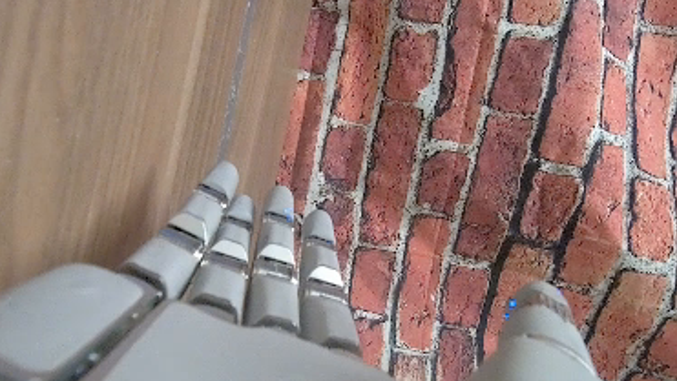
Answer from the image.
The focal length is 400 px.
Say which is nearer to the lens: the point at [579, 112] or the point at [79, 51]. point at [79, 51]
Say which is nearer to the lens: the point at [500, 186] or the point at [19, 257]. point at [19, 257]
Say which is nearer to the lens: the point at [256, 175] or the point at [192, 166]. point at [192, 166]
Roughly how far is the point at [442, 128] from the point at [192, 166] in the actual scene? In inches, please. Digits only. 15.5
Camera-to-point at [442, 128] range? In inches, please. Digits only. 22.2
